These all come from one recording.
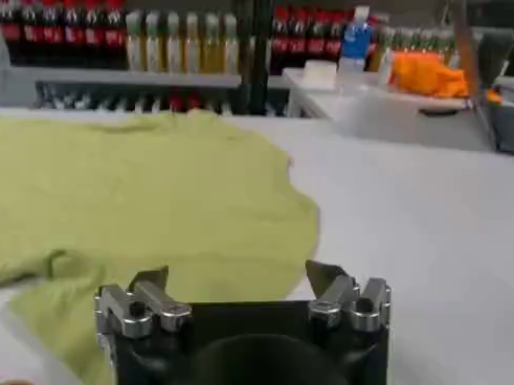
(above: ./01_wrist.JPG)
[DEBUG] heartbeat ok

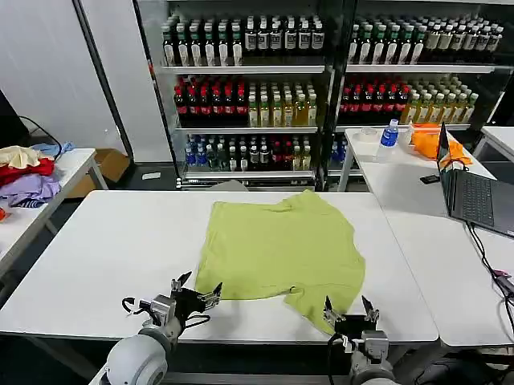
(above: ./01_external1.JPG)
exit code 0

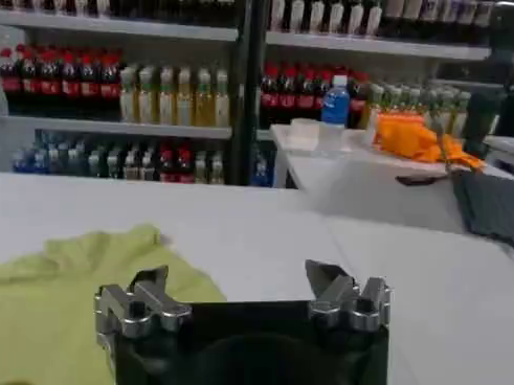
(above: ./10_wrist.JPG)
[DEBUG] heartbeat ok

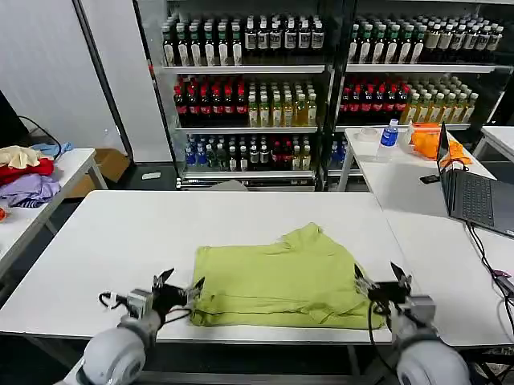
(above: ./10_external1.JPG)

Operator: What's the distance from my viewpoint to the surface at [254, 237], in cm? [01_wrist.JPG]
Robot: It's roughly 34.1cm from the lens.
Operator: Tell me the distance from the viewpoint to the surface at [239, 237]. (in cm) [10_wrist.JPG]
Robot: 52.0cm, roughly.
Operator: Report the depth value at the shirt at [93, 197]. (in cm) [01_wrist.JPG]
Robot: It's roughly 37.2cm from the lens.
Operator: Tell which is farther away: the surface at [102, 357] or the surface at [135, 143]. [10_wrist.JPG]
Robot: The surface at [135, 143], I'd say.
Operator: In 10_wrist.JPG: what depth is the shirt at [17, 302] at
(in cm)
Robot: Roughly 34.0cm from the viewpoint.
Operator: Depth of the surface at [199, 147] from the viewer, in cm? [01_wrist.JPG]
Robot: That's 52.8cm.
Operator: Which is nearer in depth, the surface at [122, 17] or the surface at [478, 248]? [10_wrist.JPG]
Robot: The nearer one is the surface at [478, 248].
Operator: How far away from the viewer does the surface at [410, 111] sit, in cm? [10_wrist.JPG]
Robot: About 144.0cm.
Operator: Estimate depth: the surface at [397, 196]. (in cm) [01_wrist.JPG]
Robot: Depth: 45.3cm.
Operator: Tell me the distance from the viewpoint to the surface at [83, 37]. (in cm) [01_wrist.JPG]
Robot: Somewhere near 121.0cm.
